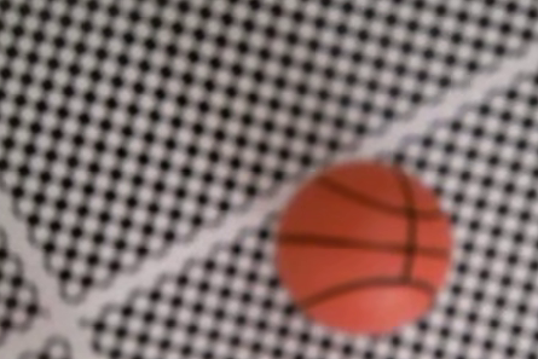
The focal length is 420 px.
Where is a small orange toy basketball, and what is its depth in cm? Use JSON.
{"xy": [365, 236], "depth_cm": 11.2}
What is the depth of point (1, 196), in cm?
16.8
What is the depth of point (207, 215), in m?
0.17
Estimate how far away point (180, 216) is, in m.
0.18
